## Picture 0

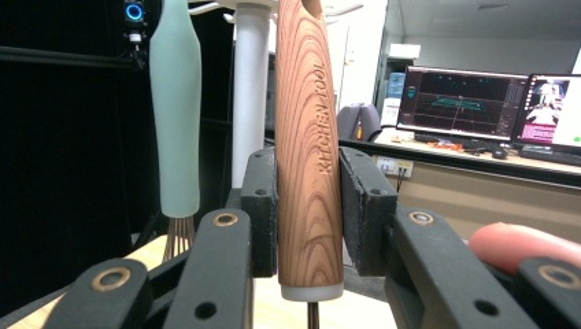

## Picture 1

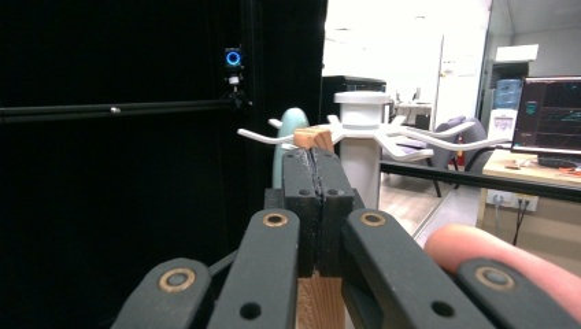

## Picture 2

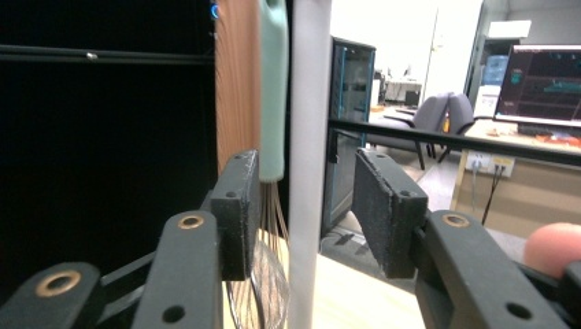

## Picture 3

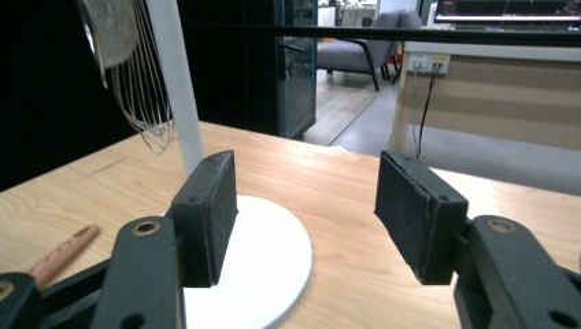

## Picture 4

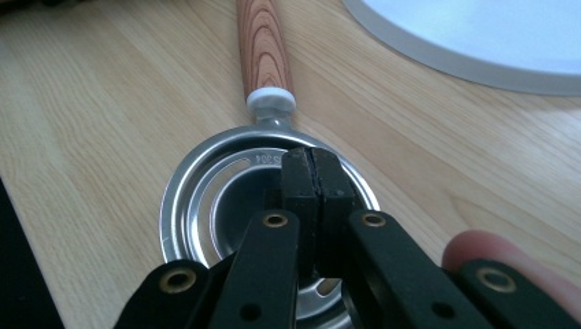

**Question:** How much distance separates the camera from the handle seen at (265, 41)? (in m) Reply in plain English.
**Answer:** The range from the camera to the handle seen at (265, 41) is 0.140 m.

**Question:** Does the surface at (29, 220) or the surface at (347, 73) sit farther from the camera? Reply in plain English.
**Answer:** Of the surface at (29, 220) and the surface at (347, 73), the more distant from the viewpoint is the surface at (347, 73).

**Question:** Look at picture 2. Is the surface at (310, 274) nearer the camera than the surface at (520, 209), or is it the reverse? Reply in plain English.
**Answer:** Of the two, the surface at (310, 274) and the surface at (520, 209), the one nearest the camera is the surface at (310, 274).

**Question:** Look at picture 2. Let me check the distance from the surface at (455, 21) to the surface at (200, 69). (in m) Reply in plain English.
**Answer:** The surface at (455, 21) and the surface at (200, 69) sit about 4.028 m from each other.

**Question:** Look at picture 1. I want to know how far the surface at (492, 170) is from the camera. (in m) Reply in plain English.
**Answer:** From where the picture was taken, the surface at (492, 170) is about 1.232 m away.

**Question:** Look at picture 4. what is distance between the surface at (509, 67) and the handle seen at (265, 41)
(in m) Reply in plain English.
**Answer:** A string stretched from the surface at (509, 67) to the handle seen at (265, 41) would measure 0.110 m.

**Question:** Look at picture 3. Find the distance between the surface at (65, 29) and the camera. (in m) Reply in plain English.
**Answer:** The z-distance from the camera to the surface at (65, 29) is 1.009 m.

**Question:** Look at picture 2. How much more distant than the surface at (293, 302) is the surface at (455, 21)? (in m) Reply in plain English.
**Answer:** From the viewpoint, the surface at (455, 21) is farther than the surface at (293, 302) by approximately 3.755 m.

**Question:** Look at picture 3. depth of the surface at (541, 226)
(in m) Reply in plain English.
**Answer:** The estimated depth of the surface at (541, 226) from the camera is 0.361 m.

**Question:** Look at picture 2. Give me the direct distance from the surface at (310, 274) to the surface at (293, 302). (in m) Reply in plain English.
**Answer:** The surface at (310, 274) and the surface at (293, 302) are 0.024 m apart.

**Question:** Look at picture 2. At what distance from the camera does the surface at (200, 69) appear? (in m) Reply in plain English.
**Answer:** From the lens, the surface at (200, 69) is about 1.275 m away.

